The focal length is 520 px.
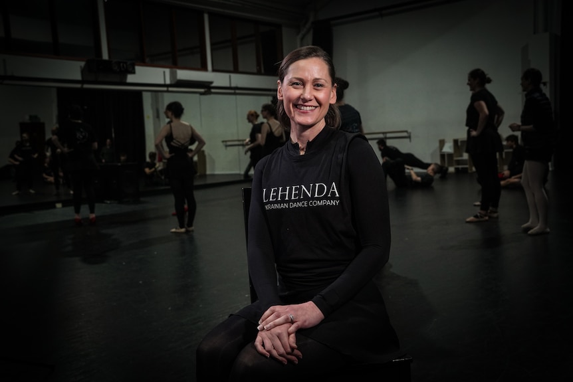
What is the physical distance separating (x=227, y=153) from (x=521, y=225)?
930 centimetres

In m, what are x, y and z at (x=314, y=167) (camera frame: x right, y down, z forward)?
(0.08, -0.07, 1.43)

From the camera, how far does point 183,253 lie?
4645mm

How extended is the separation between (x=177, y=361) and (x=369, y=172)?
145 centimetres

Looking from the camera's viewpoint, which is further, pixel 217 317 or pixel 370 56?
pixel 370 56

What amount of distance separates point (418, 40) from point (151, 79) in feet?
21.6

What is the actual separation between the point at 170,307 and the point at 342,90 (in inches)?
64.5

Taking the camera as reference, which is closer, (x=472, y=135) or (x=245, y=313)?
(x=245, y=313)

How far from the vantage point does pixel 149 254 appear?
15.4 feet

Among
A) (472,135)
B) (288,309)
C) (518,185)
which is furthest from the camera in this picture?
(518,185)

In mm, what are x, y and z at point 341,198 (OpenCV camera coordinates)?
(146, 21, 1377)

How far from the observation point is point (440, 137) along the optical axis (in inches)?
500

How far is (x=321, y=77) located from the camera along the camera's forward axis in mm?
1468

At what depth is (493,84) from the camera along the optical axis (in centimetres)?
1179

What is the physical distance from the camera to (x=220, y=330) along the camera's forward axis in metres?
1.36

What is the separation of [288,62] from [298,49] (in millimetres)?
81

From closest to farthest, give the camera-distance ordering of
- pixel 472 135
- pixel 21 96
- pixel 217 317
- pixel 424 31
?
pixel 217 317, pixel 472 135, pixel 21 96, pixel 424 31

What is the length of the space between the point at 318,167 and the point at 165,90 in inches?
405

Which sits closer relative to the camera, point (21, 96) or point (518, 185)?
point (518, 185)

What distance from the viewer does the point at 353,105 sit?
14.0 m

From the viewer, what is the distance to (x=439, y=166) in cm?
1039

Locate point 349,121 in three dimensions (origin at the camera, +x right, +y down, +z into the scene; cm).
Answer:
(43, -47, 350)

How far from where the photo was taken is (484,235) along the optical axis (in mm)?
4637
